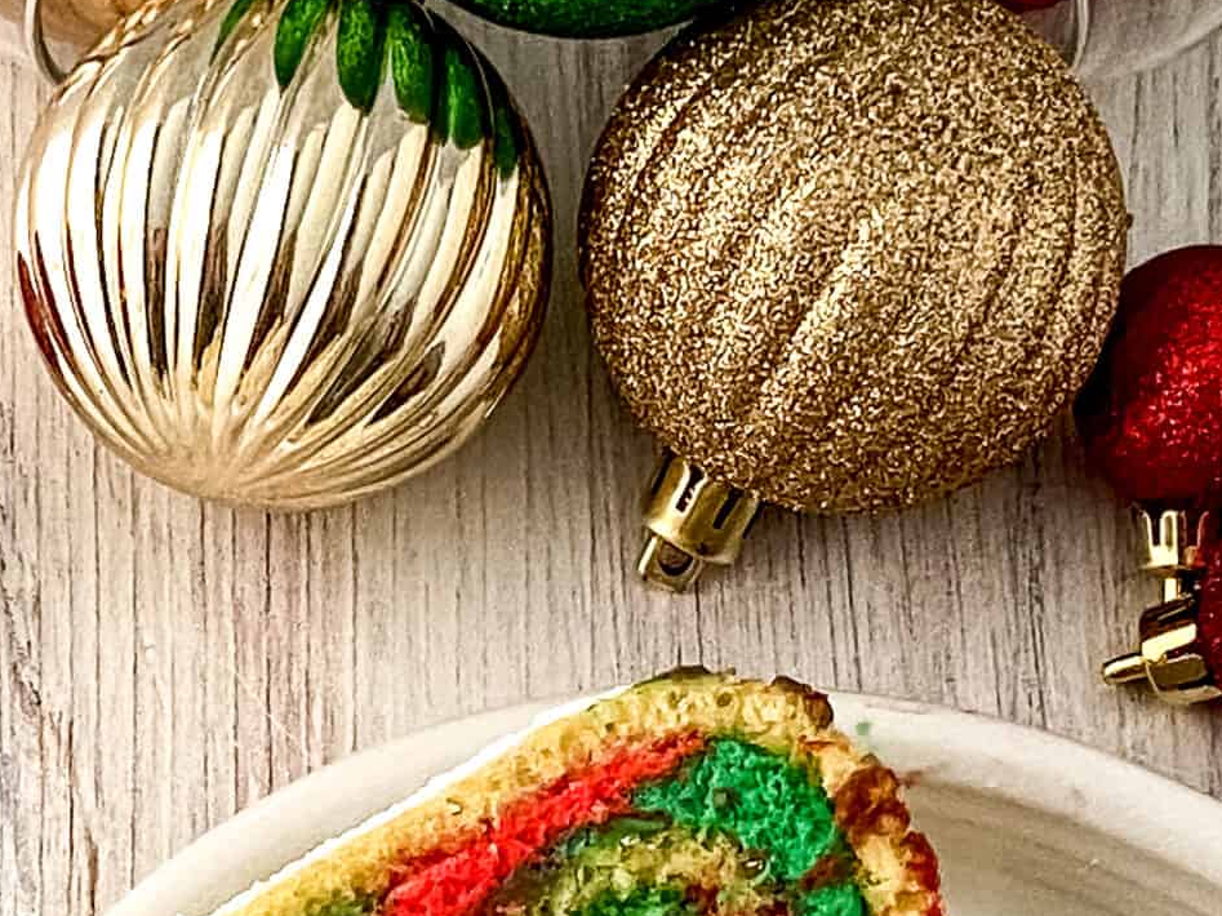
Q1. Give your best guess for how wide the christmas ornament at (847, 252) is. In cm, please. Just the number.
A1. 6.6

